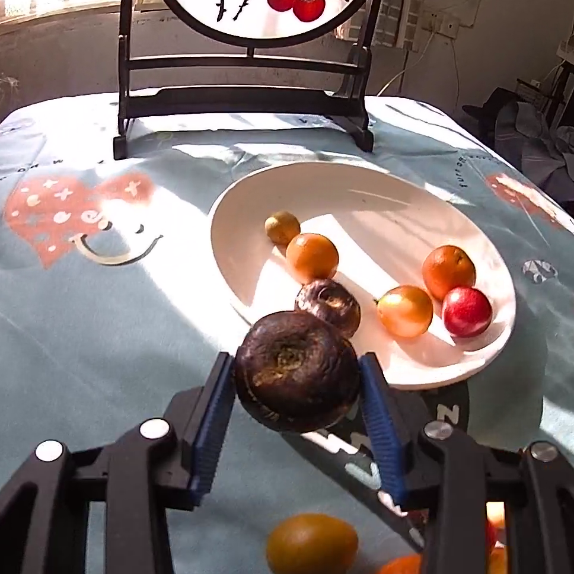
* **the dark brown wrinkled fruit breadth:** 4.0 centimeters
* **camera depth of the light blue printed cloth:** 19.0 centimeters
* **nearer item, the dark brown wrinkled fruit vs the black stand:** The dark brown wrinkled fruit
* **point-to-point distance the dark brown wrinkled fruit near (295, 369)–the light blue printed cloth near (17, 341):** 20.4 centimeters
